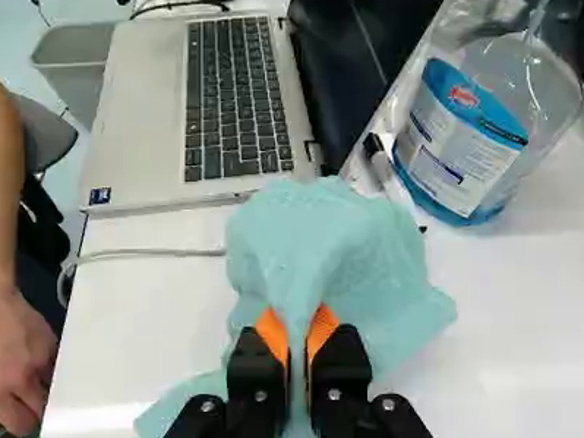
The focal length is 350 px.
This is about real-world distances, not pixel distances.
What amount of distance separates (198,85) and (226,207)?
0.17 meters

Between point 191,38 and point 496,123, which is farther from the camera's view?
point 191,38

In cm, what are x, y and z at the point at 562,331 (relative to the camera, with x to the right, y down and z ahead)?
(20.6, 8.6, 25.5)

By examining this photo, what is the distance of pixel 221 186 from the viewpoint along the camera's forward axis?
12.78 inches

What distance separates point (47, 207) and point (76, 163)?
844mm

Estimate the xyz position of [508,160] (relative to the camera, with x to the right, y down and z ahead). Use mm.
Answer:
(146, -39, 239)

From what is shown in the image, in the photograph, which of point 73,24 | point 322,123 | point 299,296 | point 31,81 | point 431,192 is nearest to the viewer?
point 299,296

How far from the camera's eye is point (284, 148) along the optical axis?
34.9 centimetres

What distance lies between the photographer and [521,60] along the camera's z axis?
21.7cm

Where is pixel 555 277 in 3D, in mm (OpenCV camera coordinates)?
(217, 48, 281)

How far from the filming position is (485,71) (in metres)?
0.23

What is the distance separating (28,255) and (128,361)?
1.267 feet

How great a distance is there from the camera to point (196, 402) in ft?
0.39

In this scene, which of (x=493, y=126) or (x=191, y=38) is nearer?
(x=493, y=126)

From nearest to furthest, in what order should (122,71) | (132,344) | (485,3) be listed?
(485,3), (132,344), (122,71)

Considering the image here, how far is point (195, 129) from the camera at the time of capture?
366 millimetres

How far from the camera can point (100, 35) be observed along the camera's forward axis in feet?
4.27

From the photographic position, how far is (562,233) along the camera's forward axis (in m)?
0.31

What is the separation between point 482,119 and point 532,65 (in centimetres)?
3.8

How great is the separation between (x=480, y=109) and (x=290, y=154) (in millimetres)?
167

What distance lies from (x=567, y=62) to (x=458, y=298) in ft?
0.56

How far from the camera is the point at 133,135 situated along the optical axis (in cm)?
36.3

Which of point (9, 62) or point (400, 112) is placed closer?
point (400, 112)
